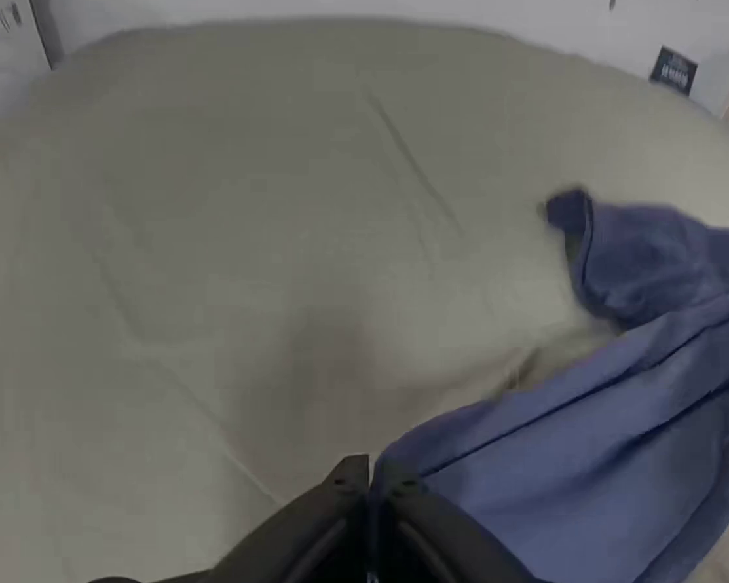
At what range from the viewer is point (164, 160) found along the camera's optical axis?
0.35 metres

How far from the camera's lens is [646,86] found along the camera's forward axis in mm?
727

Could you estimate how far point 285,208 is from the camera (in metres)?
0.31

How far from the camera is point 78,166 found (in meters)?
0.36

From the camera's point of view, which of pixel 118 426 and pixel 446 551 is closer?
pixel 446 551

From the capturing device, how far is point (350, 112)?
0.41m

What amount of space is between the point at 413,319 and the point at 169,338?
174 mm

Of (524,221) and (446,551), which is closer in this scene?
(446,551)

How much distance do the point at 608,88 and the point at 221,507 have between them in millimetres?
963

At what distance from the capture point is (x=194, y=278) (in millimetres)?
268

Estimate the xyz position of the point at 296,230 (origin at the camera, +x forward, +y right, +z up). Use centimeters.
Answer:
(29.6, -5.5, 4.9)

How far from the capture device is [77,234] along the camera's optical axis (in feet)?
0.96

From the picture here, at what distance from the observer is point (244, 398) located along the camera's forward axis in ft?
0.72

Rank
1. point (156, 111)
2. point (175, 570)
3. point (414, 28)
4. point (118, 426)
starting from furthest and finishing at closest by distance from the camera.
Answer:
point (414, 28) → point (156, 111) → point (118, 426) → point (175, 570)

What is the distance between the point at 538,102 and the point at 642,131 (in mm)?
222

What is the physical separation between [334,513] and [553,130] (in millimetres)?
525

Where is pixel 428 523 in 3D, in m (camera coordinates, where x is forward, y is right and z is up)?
(0.072, 0.014, -0.052)

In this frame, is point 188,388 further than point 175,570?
Yes

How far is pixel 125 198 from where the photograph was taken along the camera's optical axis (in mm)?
319

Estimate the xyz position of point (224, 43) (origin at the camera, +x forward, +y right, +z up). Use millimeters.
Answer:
(605, -280, 495)

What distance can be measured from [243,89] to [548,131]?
0.42 m

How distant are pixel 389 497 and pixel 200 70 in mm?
655

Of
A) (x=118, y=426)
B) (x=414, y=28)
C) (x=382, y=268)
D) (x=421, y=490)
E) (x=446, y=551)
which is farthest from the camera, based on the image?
(x=414, y=28)
